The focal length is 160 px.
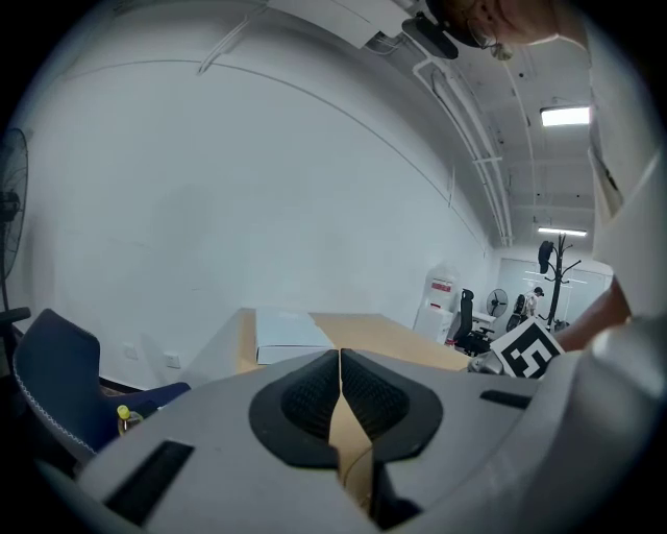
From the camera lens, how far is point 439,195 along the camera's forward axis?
1.556 meters

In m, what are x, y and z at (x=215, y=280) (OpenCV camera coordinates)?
(-0.600, 0.058, 0.672)

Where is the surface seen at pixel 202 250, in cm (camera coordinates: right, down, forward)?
(-64.2, -8.6, 62.5)

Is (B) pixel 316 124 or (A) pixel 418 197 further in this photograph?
(A) pixel 418 197

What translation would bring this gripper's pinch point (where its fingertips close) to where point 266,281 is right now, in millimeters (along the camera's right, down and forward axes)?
(-380, 14, 691)

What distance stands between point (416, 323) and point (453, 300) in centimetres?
113.8

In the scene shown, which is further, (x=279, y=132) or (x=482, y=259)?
(x=482, y=259)

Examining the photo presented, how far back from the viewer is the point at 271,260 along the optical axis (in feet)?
2.632

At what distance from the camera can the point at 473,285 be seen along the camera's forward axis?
8.815ft

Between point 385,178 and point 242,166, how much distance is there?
100.2cm

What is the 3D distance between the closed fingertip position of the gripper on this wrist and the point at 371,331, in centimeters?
80.8

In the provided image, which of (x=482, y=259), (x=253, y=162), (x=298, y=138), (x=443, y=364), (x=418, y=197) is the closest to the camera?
(x=443, y=364)

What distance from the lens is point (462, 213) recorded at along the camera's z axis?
1.961 m

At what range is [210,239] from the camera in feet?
2.088

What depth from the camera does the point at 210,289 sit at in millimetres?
663

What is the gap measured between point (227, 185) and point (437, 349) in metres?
1.366

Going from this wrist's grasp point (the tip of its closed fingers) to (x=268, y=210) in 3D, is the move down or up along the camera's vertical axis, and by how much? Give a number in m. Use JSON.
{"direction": "up", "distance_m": 0.359}

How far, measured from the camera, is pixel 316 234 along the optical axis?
908 millimetres

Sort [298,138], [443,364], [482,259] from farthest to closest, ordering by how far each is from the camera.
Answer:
[482,259]
[298,138]
[443,364]

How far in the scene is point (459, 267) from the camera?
2.078 metres

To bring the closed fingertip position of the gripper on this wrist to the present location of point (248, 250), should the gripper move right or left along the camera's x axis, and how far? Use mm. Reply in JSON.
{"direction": "left", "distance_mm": 451}

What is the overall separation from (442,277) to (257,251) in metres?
1.662

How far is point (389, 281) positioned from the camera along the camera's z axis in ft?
4.165

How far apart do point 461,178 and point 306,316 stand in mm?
2939

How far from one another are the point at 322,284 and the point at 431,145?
2.067m

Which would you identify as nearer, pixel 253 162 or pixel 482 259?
pixel 253 162

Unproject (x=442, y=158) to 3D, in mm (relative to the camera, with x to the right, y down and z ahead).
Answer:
(1392, -1444, 1565)
